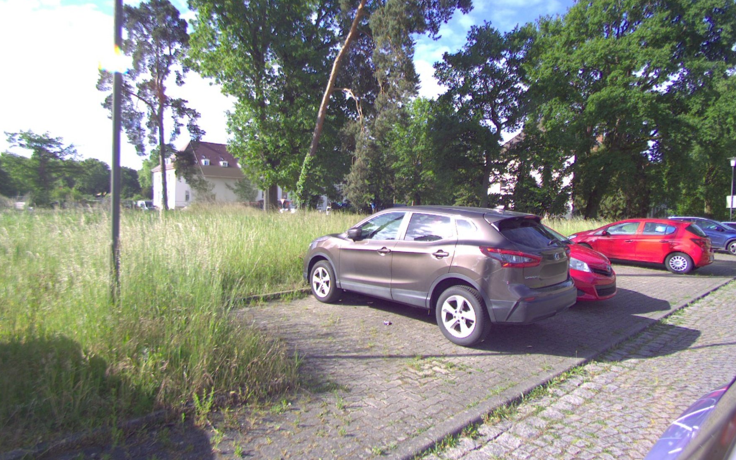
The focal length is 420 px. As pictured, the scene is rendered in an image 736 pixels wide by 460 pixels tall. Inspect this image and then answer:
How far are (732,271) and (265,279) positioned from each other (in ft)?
43.8

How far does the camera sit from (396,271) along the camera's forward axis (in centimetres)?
565

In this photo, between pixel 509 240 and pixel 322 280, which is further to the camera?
pixel 322 280

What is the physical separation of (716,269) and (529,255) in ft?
39.0

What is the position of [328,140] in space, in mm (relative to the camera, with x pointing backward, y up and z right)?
(-35516, 7415, -3456)

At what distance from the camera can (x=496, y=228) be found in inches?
189

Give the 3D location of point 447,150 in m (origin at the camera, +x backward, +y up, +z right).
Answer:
(-39.13, 7.21, 7.39)

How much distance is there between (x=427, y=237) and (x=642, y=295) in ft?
17.1

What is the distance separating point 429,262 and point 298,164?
27.6m

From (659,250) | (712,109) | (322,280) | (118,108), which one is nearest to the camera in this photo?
(118,108)

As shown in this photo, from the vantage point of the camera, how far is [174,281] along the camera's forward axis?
15.1ft

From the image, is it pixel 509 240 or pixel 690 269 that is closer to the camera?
pixel 509 240

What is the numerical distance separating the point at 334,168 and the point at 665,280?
24.5m

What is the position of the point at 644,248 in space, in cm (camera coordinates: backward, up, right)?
(-1257, -51, 813)

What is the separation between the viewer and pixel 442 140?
120 feet

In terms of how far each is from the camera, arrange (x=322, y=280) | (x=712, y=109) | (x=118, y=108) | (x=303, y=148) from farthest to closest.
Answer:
(x=712, y=109) → (x=303, y=148) → (x=322, y=280) → (x=118, y=108)

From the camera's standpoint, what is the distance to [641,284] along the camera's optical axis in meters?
9.61

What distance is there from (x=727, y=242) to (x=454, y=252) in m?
20.7

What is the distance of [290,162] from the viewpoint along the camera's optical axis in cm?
3174

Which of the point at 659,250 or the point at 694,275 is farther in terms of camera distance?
the point at 659,250

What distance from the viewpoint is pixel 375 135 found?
28559mm

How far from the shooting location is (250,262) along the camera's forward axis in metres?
7.53

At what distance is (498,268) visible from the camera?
4612 mm
